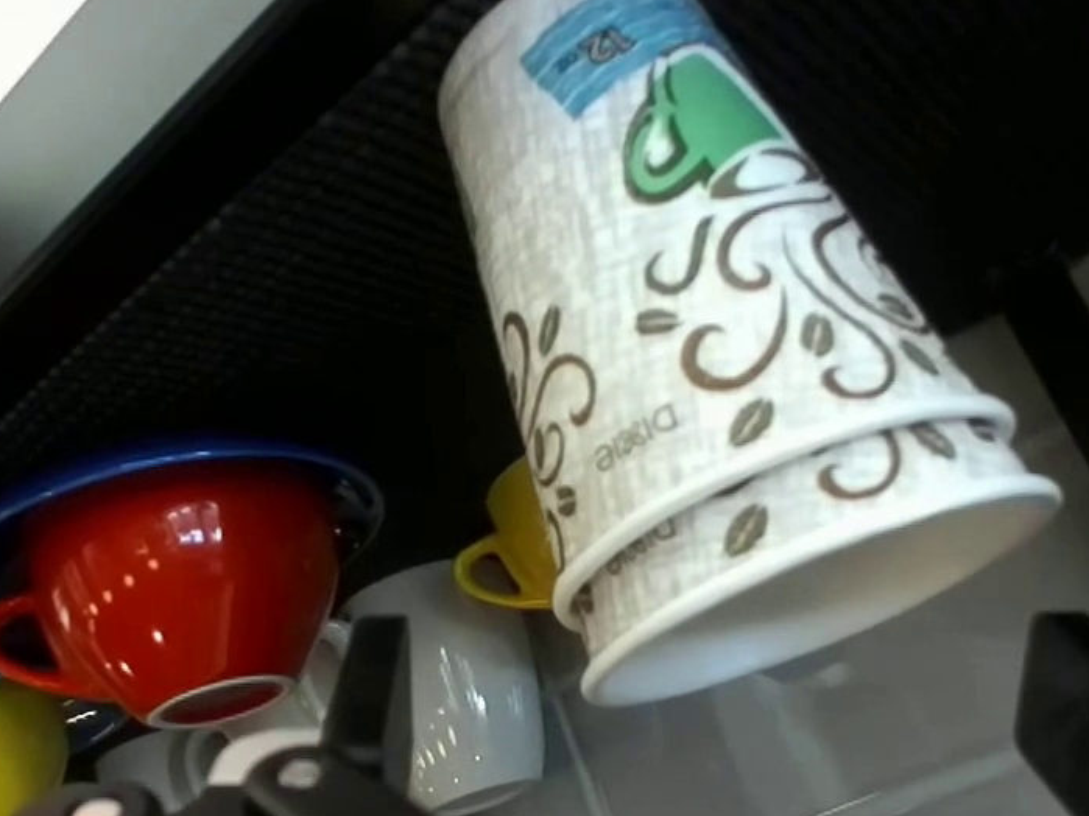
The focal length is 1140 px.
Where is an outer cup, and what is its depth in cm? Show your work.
Location: (773, 570)
Edges: (589, 650), (1019, 462)
Size in pixels = sqrt((1019 - 589)**2 + (650 - 462)**2) = 469 px
Real size ~ 7.3 cm
Distance = focal length * real size / size in pixels = 1140 * 7.3 / 469 = 17.7 cm
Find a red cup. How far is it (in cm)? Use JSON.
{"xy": [184, 562], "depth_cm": 31.9}
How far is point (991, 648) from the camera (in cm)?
44.2
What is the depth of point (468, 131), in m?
0.224
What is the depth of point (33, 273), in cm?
24.7
